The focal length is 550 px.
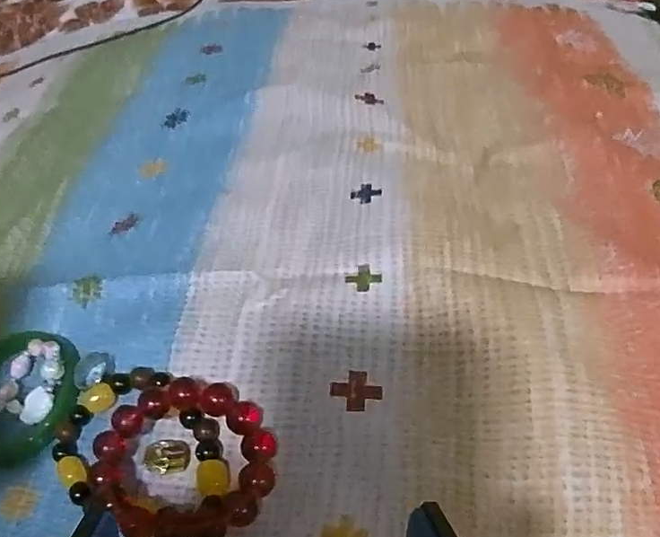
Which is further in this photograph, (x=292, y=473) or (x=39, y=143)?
(x=39, y=143)

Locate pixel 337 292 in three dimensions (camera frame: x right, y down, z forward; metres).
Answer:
(0.003, 0.011, 0.248)

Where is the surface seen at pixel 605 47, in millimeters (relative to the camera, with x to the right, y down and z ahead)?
(252, -213, 433)

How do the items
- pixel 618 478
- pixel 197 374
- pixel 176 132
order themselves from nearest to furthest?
pixel 618 478 → pixel 197 374 → pixel 176 132

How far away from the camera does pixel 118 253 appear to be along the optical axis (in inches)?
11.40

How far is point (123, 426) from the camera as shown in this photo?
197mm

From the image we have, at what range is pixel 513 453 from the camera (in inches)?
7.40

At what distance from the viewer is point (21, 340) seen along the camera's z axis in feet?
0.83

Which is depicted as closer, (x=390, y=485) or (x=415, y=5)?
(x=390, y=485)

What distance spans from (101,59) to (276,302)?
1.320ft

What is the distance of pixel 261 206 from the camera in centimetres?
29.8

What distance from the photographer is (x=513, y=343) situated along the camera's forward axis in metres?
0.22

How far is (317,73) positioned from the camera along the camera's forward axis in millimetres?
411

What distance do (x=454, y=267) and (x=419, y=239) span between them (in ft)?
0.08

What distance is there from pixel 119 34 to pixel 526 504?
58.9 cm

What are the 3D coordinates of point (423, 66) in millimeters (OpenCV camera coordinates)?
(74, -160, 409)

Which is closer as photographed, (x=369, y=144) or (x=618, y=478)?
(x=618, y=478)

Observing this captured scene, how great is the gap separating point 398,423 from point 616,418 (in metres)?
0.09

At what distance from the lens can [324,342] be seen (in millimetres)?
230

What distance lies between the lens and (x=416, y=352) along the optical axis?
0.728ft

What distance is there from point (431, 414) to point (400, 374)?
0.070 feet

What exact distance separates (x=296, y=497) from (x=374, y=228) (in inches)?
5.50

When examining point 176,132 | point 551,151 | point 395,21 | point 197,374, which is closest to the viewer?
point 197,374
